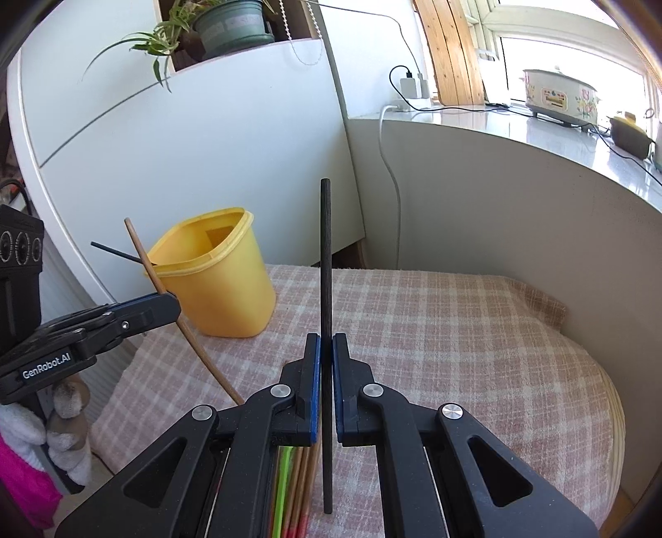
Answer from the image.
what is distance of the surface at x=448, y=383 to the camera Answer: About 21.8cm.
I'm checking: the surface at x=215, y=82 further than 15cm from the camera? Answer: Yep.
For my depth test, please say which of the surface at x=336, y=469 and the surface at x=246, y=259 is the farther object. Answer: The surface at x=246, y=259.
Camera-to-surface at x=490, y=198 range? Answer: About 28.8cm.
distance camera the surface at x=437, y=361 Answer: About 24.1cm.
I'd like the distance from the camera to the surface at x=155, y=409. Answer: About 24.5cm.
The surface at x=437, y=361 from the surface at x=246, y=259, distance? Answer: About 23.5cm.
